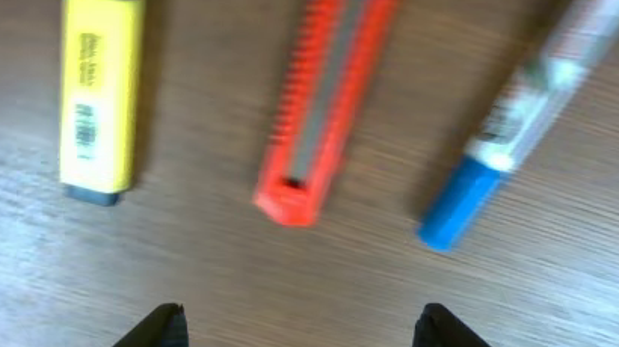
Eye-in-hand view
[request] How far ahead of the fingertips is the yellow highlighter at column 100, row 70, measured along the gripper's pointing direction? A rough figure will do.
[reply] ~98 millimetres
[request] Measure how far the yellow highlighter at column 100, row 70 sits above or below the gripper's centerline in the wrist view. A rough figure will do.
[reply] 22 millimetres up
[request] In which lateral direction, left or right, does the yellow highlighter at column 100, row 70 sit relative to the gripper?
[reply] left
